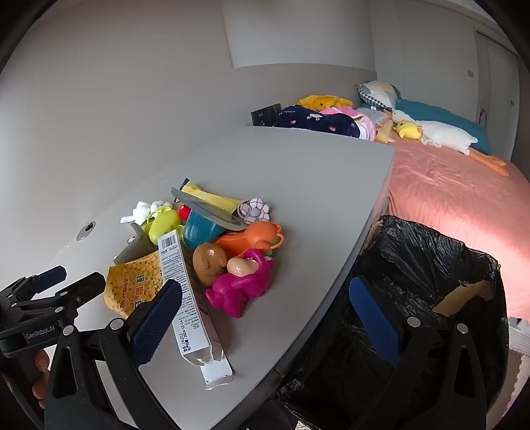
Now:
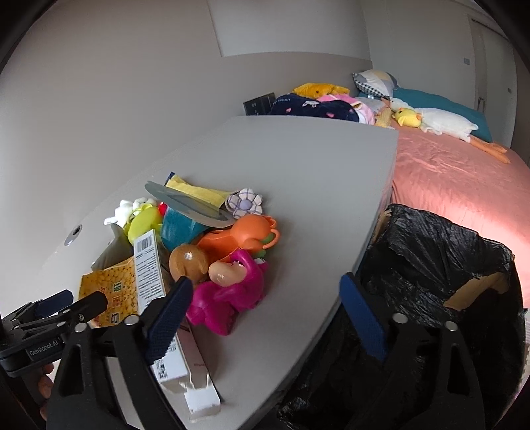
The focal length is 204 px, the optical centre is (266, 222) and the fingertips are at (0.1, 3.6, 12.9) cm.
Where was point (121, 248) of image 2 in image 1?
[143, 245]
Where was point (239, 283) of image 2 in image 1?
[252, 274]
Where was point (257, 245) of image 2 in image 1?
[266, 246]
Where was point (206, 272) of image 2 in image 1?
[225, 266]
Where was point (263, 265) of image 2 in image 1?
[271, 261]
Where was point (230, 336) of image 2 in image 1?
[241, 318]
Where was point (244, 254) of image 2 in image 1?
[256, 252]
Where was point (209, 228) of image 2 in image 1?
[226, 231]
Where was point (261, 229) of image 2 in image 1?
[269, 233]
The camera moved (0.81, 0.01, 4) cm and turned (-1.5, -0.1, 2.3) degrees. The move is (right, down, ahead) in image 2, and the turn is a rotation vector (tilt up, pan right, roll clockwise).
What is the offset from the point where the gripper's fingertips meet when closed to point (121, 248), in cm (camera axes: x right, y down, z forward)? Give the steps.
In image 1: (143, 245)
Lens distortion: too large to triangulate
Depth ≈ 19.1 cm
Right of the camera ≈ -16.7 cm
Down from the camera ≈ 3.0 cm
From the fingertips = (right, down, depth) - fingertips = (-16.7, 3.0, 19.1) - (0.1, 3.6, 12.9) = (-16.8, -0.6, 6.2) cm
If I closed now, would that point be between the fingertips? no
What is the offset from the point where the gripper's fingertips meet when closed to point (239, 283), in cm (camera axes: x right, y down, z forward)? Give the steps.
In image 1: (252, 274)
Lens distortion: too large to triangulate
Depth ≈ 12.7 cm
Right of the camera = (x - centre x) × depth / focal length = (239 - 266) × 12.7 / 204 = -1.7 cm
Down from the camera = (y - centre y) × depth / focal length = (283 - 222) × 12.7 / 204 = 3.8 cm
From the fingertips = (right, down, depth) - fingertips = (-1.7, 3.8, 12.7) - (0.1, 3.6, 12.9) = (-1.8, 0.2, -0.2) cm
If I closed now, would that point be between the fingertips? yes
